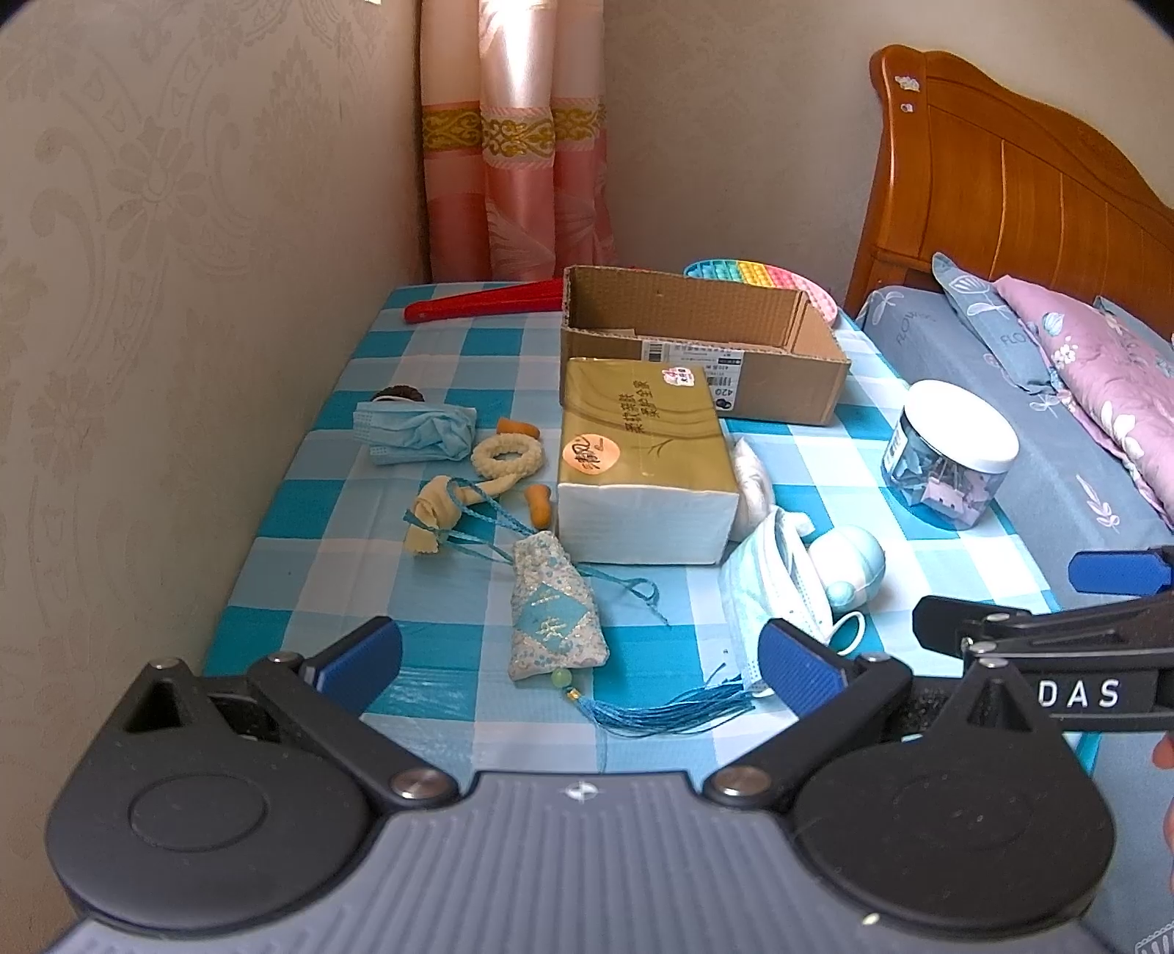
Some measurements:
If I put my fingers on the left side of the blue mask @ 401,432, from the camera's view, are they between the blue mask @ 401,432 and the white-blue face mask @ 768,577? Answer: no
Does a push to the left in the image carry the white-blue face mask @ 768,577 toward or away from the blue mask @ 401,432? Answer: toward
